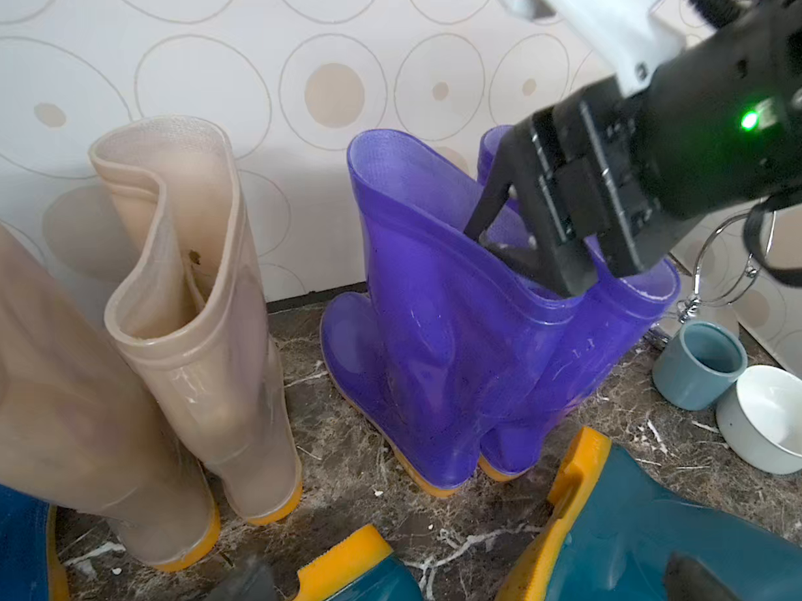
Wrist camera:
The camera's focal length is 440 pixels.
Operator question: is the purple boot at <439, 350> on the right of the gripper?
no
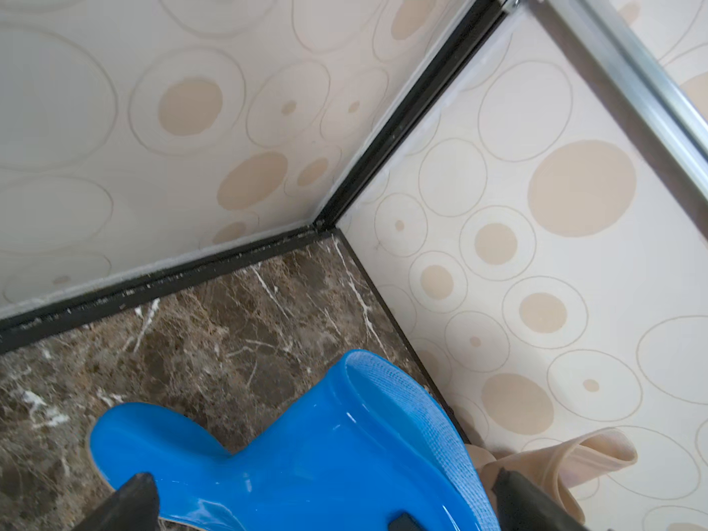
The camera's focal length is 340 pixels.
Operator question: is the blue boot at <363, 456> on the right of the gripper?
yes
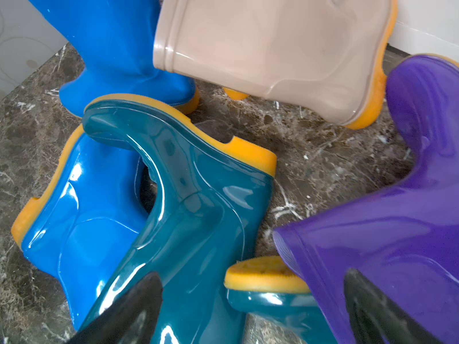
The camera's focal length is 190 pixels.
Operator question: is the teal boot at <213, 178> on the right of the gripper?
no
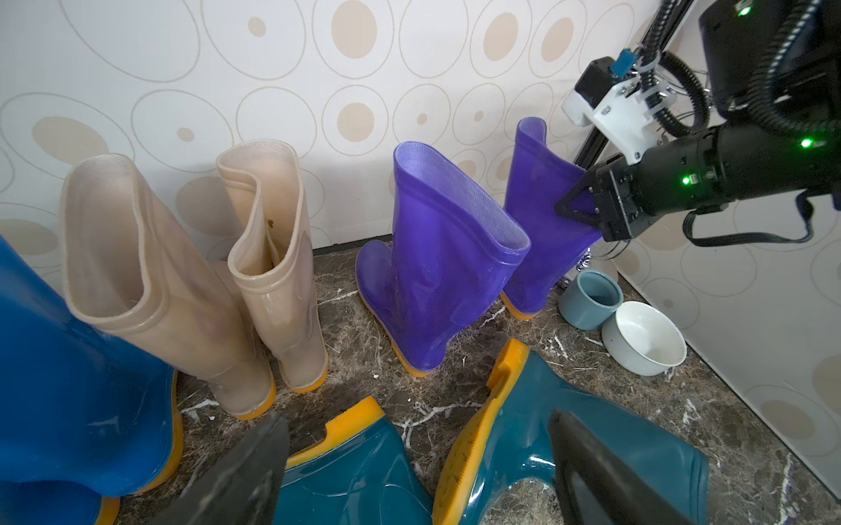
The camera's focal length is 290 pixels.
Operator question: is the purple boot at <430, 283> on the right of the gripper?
yes
